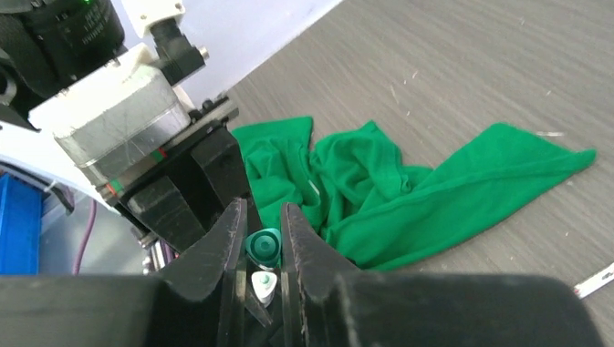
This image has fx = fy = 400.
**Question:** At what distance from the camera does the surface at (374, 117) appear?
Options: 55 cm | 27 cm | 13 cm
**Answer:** 55 cm

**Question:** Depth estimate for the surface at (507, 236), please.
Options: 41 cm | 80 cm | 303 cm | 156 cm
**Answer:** 41 cm

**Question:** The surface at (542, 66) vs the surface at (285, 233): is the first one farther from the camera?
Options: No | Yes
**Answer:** Yes

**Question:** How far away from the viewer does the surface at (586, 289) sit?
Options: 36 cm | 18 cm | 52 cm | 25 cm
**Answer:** 36 cm

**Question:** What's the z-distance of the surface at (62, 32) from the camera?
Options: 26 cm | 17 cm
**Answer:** 17 cm

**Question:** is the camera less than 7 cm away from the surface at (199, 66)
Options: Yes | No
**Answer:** No

